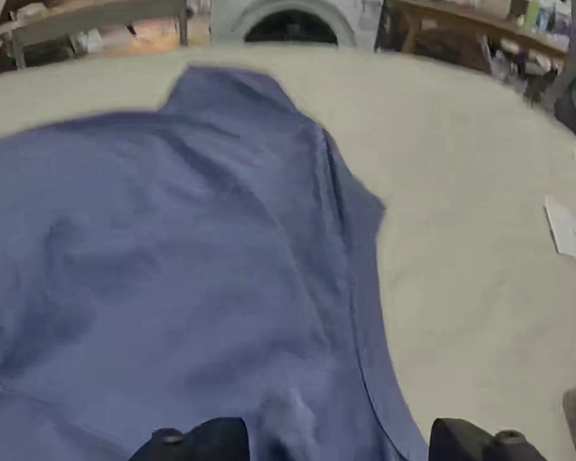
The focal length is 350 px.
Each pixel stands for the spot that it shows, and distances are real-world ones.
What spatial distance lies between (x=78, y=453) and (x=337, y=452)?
0.13m

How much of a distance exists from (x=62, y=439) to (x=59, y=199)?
0.720 feet

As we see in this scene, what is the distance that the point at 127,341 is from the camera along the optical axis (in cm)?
18.3

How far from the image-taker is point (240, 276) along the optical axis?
8.61 inches

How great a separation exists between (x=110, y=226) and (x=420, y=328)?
23.8 centimetres

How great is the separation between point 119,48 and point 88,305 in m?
1.83

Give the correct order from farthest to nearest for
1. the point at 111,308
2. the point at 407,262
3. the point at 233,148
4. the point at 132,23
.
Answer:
the point at 132,23 > the point at 233,148 > the point at 407,262 > the point at 111,308

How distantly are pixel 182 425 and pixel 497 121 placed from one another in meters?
0.62

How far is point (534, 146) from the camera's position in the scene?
0.45m

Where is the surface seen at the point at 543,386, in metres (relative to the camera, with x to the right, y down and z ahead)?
(0.156, 0.094, 0.160)

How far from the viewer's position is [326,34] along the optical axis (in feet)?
3.72

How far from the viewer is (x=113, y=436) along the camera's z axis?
0.14 meters

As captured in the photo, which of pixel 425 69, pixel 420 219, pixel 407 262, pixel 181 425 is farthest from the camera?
pixel 425 69

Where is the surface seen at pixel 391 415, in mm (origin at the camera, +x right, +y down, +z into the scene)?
(50, 92, 151)

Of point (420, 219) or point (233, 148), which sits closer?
point (420, 219)

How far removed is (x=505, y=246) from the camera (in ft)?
0.84

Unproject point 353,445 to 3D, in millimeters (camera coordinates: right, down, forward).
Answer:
(29, 101, 141)

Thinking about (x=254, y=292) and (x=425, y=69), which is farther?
(x=425, y=69)

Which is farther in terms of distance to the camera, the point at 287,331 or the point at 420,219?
the point at 420,219

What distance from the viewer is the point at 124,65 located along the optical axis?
2.299 ft

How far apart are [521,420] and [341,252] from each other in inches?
6.22

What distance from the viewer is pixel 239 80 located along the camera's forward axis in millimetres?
394

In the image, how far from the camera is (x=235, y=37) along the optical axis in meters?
1.14
